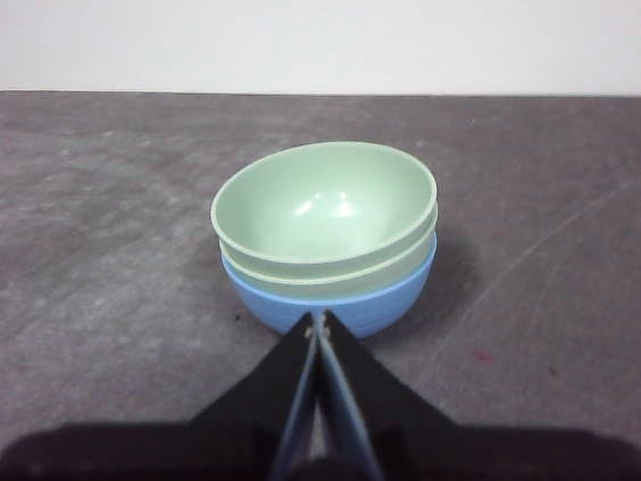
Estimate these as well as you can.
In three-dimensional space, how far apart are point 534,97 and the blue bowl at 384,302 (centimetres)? 52.6
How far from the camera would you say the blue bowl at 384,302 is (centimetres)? 28.1
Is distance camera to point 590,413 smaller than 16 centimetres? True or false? False
